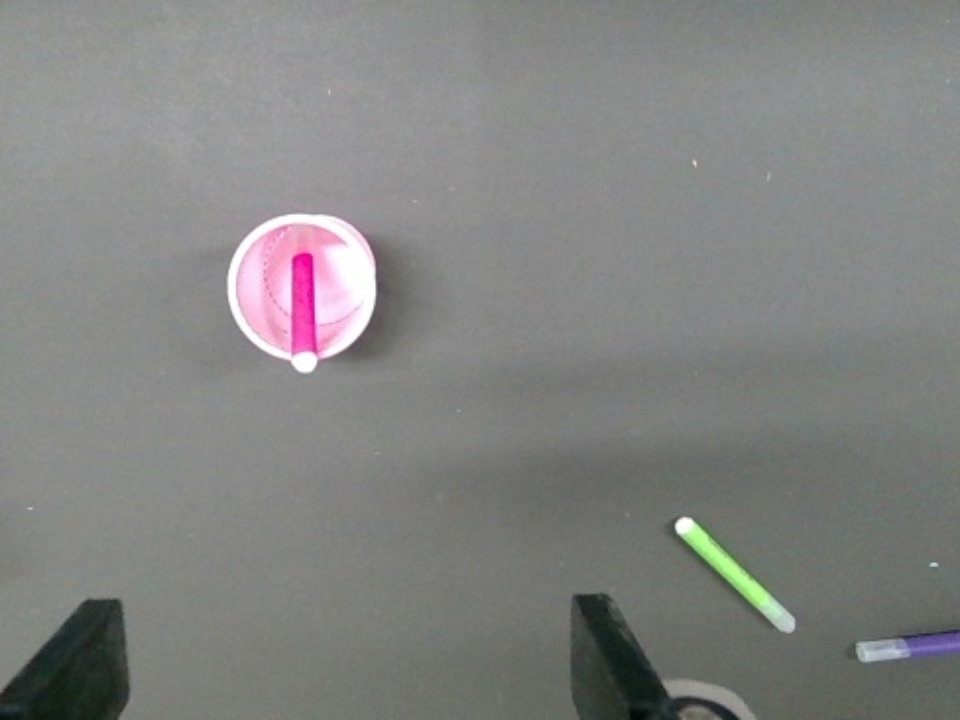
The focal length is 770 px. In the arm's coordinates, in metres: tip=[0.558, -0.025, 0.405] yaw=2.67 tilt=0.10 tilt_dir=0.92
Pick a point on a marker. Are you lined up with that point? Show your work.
Marker: at (301, 309)
Where the gripper would land: (395, 340)
Gap right in the image: about -0.054 m
Gap up in the image: about 0.036 m
Image right, in the arm's axes = (cos(yaw), sin(yaw)) = (cos(2.67), sin(2.67)) = (-0.891, 0.454)
Image up, in the arm's axes = (-sin(yaw), cos(yaw)) = (-0.454, -0.891)
Move = gap right * image right + gap up * image up = -0.054 * (-0.891, 0.454) + 0.036 * (-0.454, -0.891) = (0.032, -0.057) m
Target = tip + move = (0.558, -0.025) + (0.032, -0.057) = (0.590, -0.082) m
Length of the move = sqrt(0.032^2 + (-0.057)^2) = 0.065 m
Lined up (within 0.02 m)? 0.065 >= 0.02, so no
